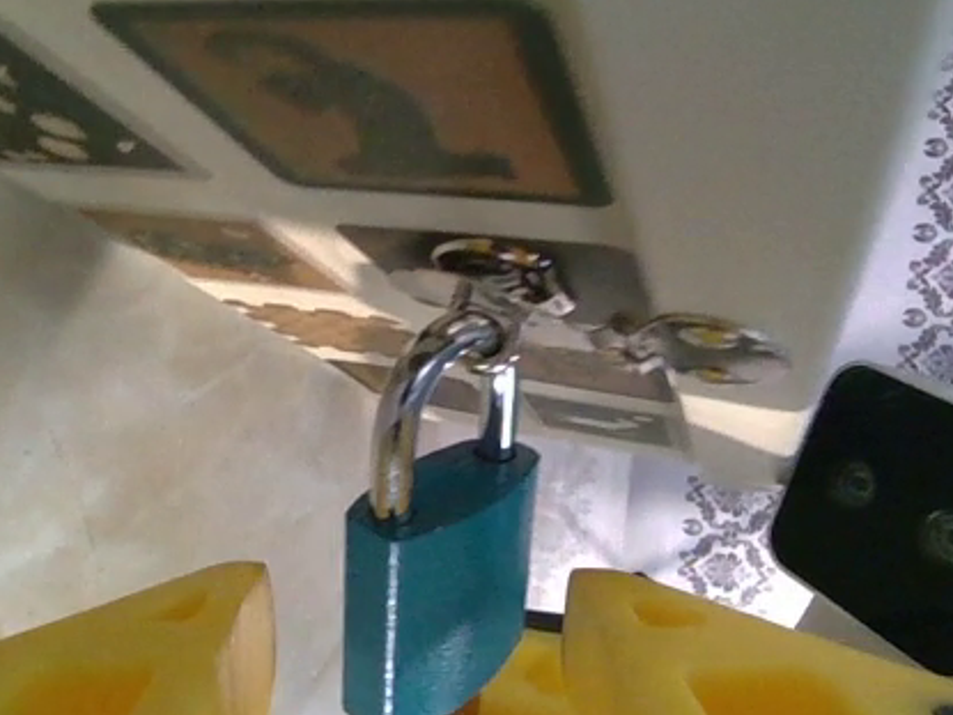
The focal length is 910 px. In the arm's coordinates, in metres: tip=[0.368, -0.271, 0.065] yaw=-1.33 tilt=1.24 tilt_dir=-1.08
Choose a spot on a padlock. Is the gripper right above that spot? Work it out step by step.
Padlock: pixel (439, 585)
Going straight down, the gripper lands at: (419, 611)
Offset right in the picture ≈ -0.003 m
Offset up in the picture ≈ 0.006 m
Picture right, in the arm's axes = (cos(yaw), sin(yaw)) = (cos(-1.33), sin(-1.33)) = (0.238, -0.971)
Picture up, in the arm's axes = (-sin(yaw), cos(yaw)) = (0.971, 0.238)
Move = offset right × picture right + offset up × picture up = -0.003 × (0.238, -0.971) + 0.006 × (0.971, 0.238) = (0.005, 0.004) m
New position = tip + move = (0.368, -0.271) + (0.005, 0.004) = (0.373, -0.267) m
Distance to move = √(0.005² + 0.004²) = 0.006 m
Lined up (within 0.02 m)? 0.006 < 0.02, so yes
